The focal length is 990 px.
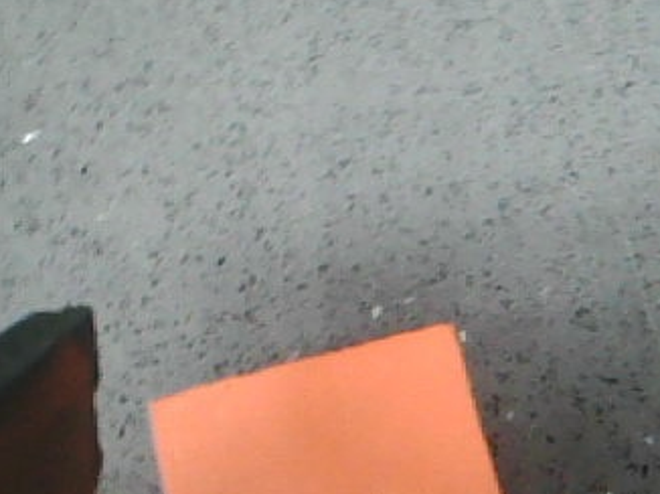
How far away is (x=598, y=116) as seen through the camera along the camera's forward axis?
280mm

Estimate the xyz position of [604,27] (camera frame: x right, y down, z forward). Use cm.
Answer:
(8.3, -6.6, 29.1)

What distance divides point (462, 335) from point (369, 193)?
4.7 cm

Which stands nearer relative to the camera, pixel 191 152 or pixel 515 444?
pixel 515 444

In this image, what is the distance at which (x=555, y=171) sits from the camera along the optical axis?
0.898ft

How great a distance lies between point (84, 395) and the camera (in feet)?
0.343

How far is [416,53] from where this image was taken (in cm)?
28.8

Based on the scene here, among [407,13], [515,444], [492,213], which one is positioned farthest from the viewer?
[407,13]

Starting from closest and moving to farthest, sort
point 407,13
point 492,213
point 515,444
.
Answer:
point 515,444 < point 492,213 < point 407,13

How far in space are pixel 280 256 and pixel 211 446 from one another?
86mm

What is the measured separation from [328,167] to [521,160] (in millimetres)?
54

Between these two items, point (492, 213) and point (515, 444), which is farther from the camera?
point (492, 213)

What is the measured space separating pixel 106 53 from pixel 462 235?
0.115m

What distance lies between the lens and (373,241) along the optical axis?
0.876 feet

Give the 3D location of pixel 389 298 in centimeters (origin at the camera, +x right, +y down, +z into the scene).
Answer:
(1.6, 1.3, 26.1)

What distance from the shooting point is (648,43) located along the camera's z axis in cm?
28.8

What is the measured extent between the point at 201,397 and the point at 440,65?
0.137 metres

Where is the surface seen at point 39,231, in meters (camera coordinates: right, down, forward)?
(-0.075, -0.005, 0.269)

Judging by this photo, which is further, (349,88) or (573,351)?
(349,88)

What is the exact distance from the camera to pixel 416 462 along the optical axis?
184 millimetres

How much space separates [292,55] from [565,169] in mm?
86

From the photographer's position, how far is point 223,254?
0.267 m

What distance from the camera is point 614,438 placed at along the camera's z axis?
24.6cm
